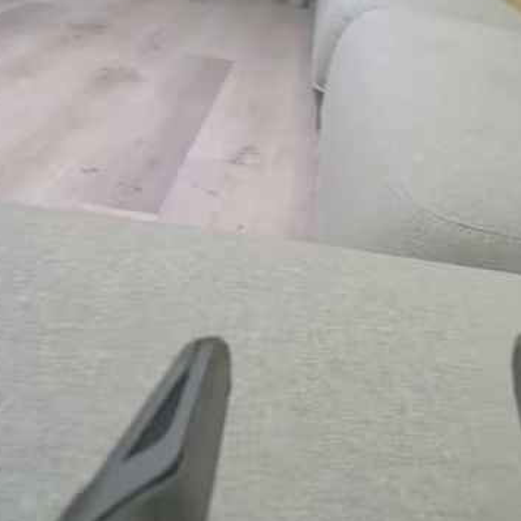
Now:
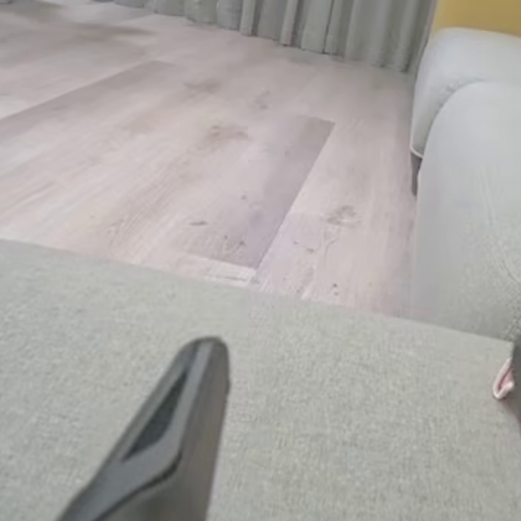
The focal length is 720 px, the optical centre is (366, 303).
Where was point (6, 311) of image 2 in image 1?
out of view
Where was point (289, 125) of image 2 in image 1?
[184, 65]
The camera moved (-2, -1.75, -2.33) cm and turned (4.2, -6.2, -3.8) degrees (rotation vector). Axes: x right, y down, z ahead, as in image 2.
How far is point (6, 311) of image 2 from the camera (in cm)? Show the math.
Match in image 1: out of view, so can't triangulate
Estimated depth ≈ 34.3 cm
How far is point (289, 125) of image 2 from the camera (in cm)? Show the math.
Match in image 1: (184, 65)
Lens distortion: small
Corrected for the turn = (184, 65) rotated by (-4.2, 6.2, 3.8) degrees = (282, 118)
Parallax in x = 282 - 289 = -7 px, too small to triangulate
Estimated depth ≈ 217.2 cm
